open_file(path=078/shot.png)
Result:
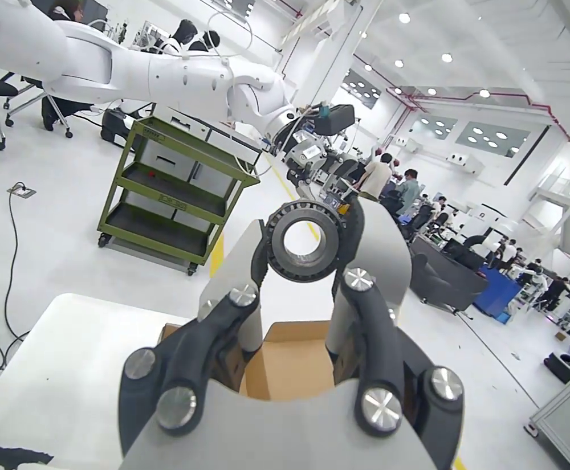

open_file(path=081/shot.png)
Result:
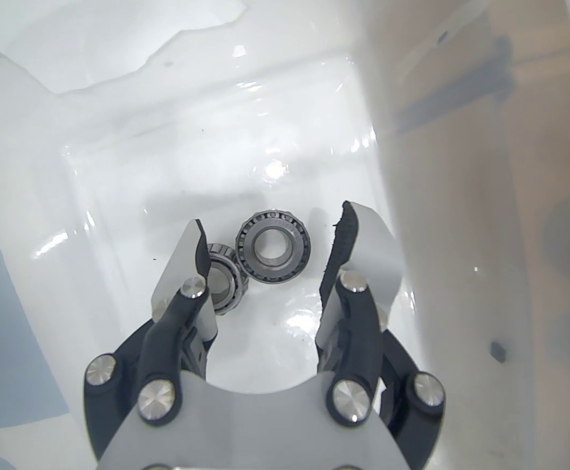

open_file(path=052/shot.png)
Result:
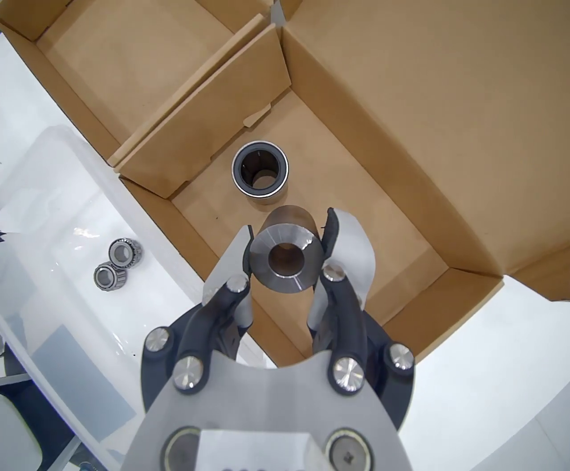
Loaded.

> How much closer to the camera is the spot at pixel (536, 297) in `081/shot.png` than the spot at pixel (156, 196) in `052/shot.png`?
0.15 meters
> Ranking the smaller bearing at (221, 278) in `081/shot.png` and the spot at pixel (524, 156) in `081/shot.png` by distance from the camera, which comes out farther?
the smaller bearing at (221, 278) in `081/shot.png`
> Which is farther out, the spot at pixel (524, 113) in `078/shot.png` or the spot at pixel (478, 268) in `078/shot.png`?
the spot at pixel (524, 113) in `078/shot.png`
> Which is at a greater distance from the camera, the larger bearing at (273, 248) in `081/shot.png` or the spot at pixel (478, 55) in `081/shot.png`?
the larger bearing at (273, 248) in `081/shot.png`
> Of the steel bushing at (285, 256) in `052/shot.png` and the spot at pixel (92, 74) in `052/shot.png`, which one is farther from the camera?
the spot at pixel (92, 74) in `052/shot.png`
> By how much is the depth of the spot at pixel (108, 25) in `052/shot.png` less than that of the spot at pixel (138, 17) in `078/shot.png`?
5.32 meters
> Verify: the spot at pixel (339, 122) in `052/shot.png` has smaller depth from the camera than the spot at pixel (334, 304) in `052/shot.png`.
no
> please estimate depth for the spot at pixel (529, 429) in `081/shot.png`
0.10 meters
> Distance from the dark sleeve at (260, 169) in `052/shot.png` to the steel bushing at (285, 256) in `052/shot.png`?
0.14 meters
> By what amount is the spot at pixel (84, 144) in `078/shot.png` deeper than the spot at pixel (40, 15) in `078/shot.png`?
2.15 meters
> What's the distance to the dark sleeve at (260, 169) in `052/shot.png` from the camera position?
0.23 meters
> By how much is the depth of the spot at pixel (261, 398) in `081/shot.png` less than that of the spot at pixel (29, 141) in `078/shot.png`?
2.01 meters
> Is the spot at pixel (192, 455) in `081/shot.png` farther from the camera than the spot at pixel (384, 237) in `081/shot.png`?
no
